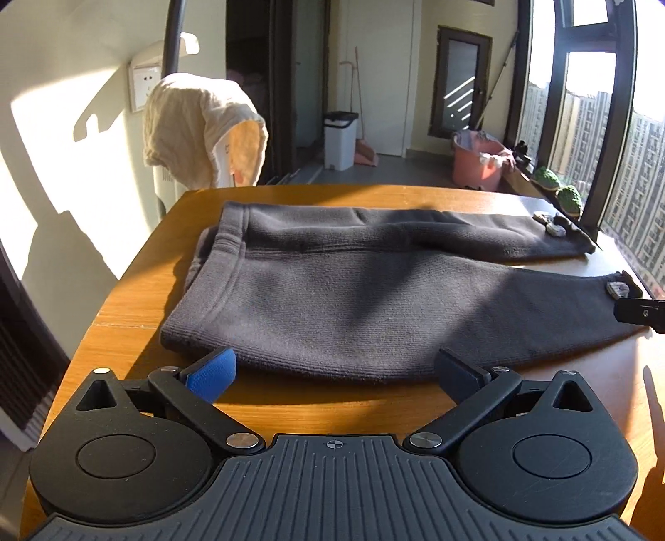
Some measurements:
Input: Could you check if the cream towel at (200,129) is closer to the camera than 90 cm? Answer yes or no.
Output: yes
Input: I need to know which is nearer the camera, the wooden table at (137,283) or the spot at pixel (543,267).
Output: the wooden table at (137,283)
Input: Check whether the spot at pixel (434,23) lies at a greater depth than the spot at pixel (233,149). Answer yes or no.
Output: yes
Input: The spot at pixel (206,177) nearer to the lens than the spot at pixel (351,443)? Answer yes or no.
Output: no
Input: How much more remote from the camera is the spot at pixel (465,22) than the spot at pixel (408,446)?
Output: 158.4 cm
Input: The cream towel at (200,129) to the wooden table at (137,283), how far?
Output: 25.6 cm
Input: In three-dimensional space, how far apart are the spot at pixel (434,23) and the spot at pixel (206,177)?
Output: 241.7 cm
